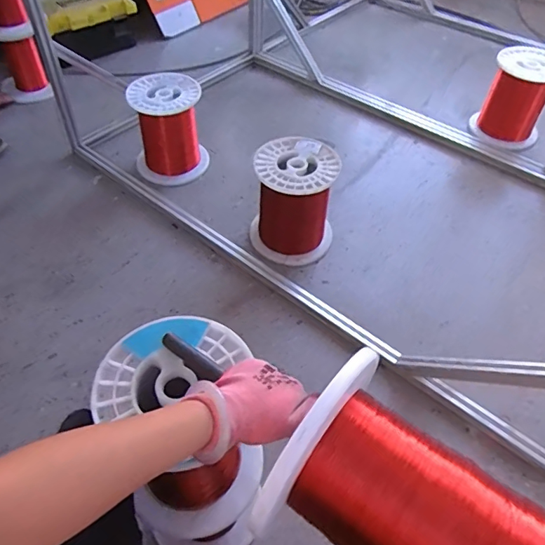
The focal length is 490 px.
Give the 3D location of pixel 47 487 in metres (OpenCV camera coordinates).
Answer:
(-0.148, 0.141, 0.318)

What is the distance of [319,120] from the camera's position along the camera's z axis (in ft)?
5.21

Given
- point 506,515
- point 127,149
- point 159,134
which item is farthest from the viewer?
point 127,149

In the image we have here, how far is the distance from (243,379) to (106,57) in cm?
175.6

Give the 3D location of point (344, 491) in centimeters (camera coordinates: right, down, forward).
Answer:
(5.8, 17.7, 40.1)

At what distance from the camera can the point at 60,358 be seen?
3.373 feet

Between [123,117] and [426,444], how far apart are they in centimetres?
141.0

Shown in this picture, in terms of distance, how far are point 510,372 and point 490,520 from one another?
1.578 ft

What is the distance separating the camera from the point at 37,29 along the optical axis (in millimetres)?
1210

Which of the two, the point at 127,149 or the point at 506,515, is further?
the point at 127,149

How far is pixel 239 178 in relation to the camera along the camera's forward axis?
1407 millimetres

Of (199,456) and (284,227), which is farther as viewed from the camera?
(284,227)

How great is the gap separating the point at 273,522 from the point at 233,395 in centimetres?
48.7

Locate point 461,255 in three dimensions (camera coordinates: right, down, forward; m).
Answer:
(0.487, -0.044, 1.274)

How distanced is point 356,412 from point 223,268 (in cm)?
78.5

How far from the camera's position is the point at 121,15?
1.75 meters

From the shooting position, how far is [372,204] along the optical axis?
135.8 centimetres

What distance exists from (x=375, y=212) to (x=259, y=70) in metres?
0.78

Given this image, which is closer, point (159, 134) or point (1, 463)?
point (1, 463)

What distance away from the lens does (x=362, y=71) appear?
1837mm

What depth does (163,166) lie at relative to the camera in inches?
54.09

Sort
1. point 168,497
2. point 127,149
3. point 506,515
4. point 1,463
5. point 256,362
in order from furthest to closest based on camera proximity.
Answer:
1. point 127,149
2. point 168,497
3. point 256,362
4. point 506,515
5. point 1,463

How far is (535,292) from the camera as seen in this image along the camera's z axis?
1.20 metres
